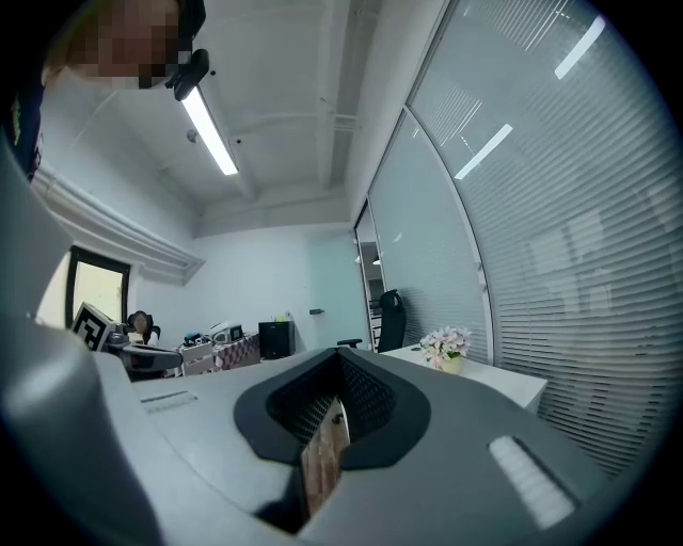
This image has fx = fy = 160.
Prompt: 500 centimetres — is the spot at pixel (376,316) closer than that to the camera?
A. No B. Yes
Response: B. Yes

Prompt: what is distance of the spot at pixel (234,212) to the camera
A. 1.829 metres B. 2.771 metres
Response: B. 2.771 metres

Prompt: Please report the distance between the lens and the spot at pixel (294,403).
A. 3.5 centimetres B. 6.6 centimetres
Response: B. 6.6 centimetres

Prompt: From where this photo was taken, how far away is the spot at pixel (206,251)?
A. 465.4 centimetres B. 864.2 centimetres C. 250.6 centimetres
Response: C. 250.6 centimetres

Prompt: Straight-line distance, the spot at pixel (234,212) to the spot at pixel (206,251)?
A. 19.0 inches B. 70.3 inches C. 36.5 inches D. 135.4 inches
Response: C. 36.5 inches

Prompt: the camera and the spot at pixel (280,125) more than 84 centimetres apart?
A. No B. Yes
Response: B. Yes

